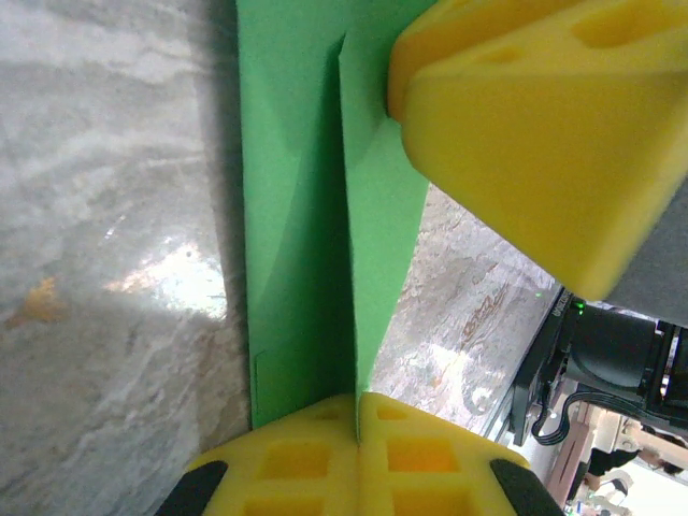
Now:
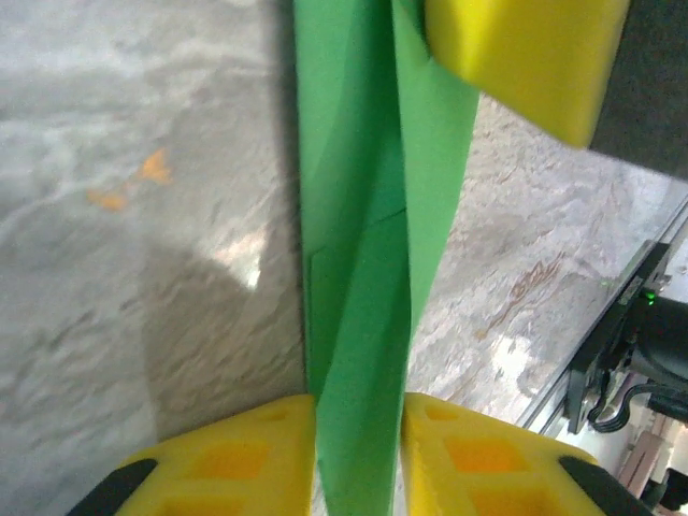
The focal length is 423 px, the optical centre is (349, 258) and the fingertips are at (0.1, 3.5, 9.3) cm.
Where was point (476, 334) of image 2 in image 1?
[432, 383]
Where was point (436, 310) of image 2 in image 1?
[393, 371]
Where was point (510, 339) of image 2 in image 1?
[462, 376]
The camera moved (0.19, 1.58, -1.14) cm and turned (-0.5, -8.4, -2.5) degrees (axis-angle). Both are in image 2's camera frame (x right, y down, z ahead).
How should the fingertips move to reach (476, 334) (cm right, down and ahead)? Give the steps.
In image 1: (432, 383)
Lens distortion: small
Corrected for the turn = (432, 383) rotated by (0.5, 8.4, 2.5) degrees = (493, 389)
Shift in y = 389 - 334 = 55 px
Pixels from centre = 389 - 258 = 131 px
Depth = (focal length * move down - pixels from centre * move ahead) / shift = (423 * 1.58 - 131 * (-1.14)) / 55 = (668.34 - (-149.34)) / 55 = 817.68 / 55 = 14.9 cm
Right of the camera = (x - centre x) * depth / focal length = (476 - 349) * 14.9 / 423 = 4.5 cm
Down from the camera = (y - centre y) * depth / focal length = (334 - 258) * 14.9 / 423 = 2.7 cm
From the fingertips = (right, down, depth) - fingertips = (4.5, 2.7, 14.9) - (0.1, 3.5, 9.3) = (4.4, -0.8, 5.6) cm
Between the fingers? no
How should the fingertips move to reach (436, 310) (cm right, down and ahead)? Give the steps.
In image 1: (393, 371)
Lens distortion: small
Corrected for the turn = (393, 371) rotated by (0.5, 8.4, 2.5) degrees = (452, 373)
Shift in y = 373 - 310 = 63 px
Pixels from centre = 373 - 258 = 115 px
Depth = (focal length * move down - pixels from centre * move ahead) / shift = (423 * 1.58 - 115 * (-1.14)) / 63 = (668.34 - (-131.1)) / 63 = 799.44 / 63 = 12.7 cm
Right of the camera = (x - centre x) * depth / focal length = (436 - 349) * 12.7 / 423 = 2.6 cm
Down from the camera = (y - centre y) * depth / focal length = (310 - 258) * 12.7 / 423 = 1.6 cm
From the fingertips = (right, down, depth) - fingertips = (2.6, 1.6, 12.7) - (0.1, 3.5, 9.3) = (2.5, -1.9, 3.4) cm
Between the fingers? no
